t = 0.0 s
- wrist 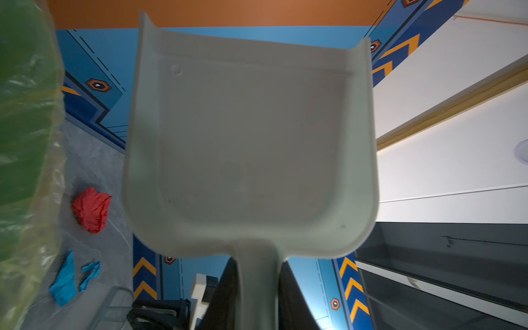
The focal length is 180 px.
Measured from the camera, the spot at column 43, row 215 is 11.1 cm away.
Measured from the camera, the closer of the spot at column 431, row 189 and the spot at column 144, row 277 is the spot at column 144, row 277.
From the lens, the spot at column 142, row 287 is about 73.4 cm away.
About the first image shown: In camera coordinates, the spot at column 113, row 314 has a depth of 55.2 cm.
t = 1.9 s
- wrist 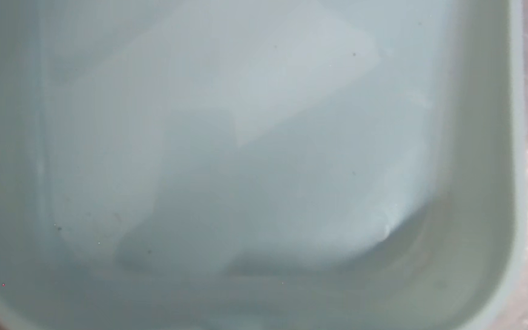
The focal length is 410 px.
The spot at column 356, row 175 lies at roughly 11.4 cm from the camera.
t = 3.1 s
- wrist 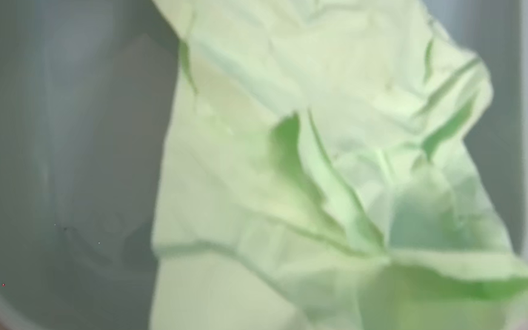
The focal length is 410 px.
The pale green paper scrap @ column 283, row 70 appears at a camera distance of 7.1 cm.
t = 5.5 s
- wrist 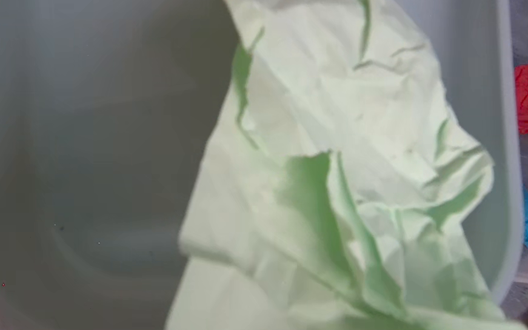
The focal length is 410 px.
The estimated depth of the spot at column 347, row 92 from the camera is 7.9 cm.
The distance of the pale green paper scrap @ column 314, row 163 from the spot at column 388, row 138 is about 2.0 cm.
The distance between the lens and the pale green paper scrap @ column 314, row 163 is 7.2 cm.
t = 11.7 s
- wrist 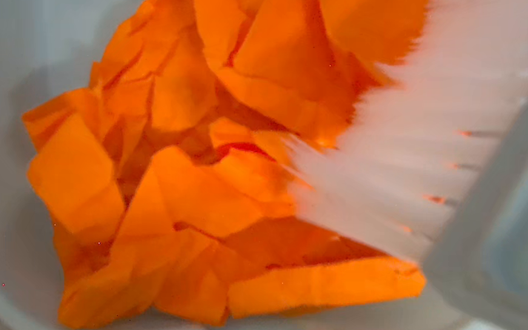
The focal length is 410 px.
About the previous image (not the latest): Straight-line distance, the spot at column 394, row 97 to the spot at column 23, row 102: 8.6 cm.
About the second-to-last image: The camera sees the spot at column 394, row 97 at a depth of 8.4 cm.
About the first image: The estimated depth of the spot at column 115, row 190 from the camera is 63.6 cm.
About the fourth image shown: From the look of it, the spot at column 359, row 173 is 7.8 cm from the camera.
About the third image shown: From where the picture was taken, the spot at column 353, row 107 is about 7.6 cm away.
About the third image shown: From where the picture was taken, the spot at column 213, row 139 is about 7.0 cm away.
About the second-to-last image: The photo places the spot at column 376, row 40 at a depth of 8.3 cm.
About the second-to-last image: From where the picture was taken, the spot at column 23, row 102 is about 9.7 cm away.
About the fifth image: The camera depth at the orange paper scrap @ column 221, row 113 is 9.1 cm.
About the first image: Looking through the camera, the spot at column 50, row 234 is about 11.6 cm away.
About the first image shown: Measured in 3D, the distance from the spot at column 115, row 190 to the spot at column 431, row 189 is 156.6 cm.
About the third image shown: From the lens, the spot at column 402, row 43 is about 7.8 cm away.
